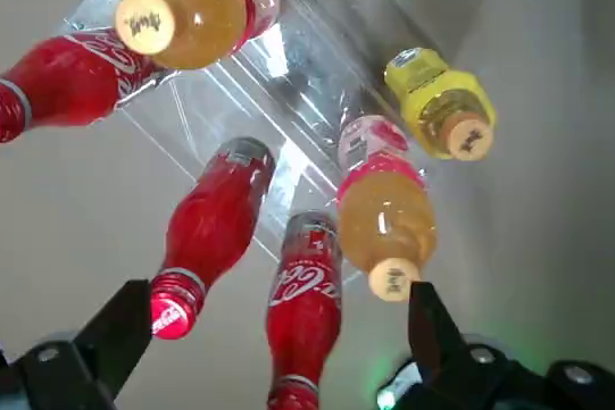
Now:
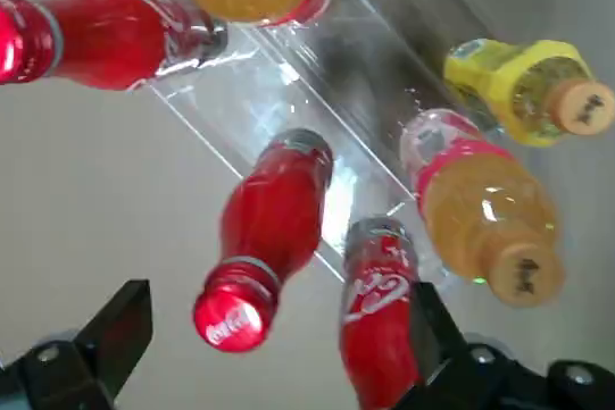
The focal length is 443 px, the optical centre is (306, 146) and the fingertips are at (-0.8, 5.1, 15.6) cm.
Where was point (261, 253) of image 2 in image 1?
[193, 263]
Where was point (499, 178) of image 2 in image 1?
[396, 194]
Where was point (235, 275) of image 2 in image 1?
[169, 284]
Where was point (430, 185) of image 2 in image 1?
[346, 194]
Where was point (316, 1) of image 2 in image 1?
[261, 24]
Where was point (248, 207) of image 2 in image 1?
[187, 223]
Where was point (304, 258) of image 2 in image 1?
[234, 259]
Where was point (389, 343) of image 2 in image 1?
[300, 327]
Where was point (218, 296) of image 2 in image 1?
[157, 300]
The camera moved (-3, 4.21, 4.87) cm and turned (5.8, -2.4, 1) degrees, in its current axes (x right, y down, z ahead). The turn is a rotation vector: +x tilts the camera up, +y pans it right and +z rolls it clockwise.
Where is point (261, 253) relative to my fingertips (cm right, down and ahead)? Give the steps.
Match in image 1: (193, 263)
Lens distortion: small
Corrected for the turn = (193, 263) rotated by (-5.8, 2.4, -1) degrees = (212, 313)
Shift in y = 313 − 253 = 60 px
Pixels from centre = 313 − 146 = 167 px
Depth = (focal length × move down − pixels from centre × move ahead) / shift = (443 × 4.21 − 167 × 4.87) / 60 = (1865.03 − 813.29) / 60 = 1051.74 / 60 = 17.5 cm
Right of the camera = (x − centre x) × depth / focal length = (261 − 306) × 17.5 / 443 = -1.8 cm
Down from the camera = (y − centre y) × depth / focal length = (253 − 146) × 17.5 / 443 = 4.2 cm
From the fingertips = (right, down, depth) − fingertips = (-1.8, 4.2, 17.5) − (-0.8, 5.1, 15.6) = (-1.0, -0.9, 1.9) cm
Between the fingers? no
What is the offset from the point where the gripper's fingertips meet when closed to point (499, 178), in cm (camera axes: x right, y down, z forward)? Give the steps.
Match in image 1: (396, 194)
Lens distortion: small
Corrected for the turn = (396, 194) rotated by (-5.8, 2.4, -1) degrees = (418, 239)
Shift in x = 418 − 499 = -81 px
Pixels from centre = 418 − 306 = 112 px
Depth = (focal length × move right − pixels from centre × move ahead) / shift = (443 × (-3) − 112 × 4.87) / (-81) = (-1329 − 545.44) / (-81) = -1874.44 / (-81) = 23.1 cm
Right of the camera = (x − centre x) × depth / focal length = (499 − 306) × 23.1 / 443 = 10.1 cm
Down from the camera = (y − centre y) × depth / focal length = (178 − 146) × 23.1 / 443 = 1.7 cm
From the fingertips = (right, down, depth) − fingertips = (10.1, 1.7, 23.1) − (-0.8, 5.1, 15.6) = (10.9, -3.4, 7.5) cm
Between the fingers? no
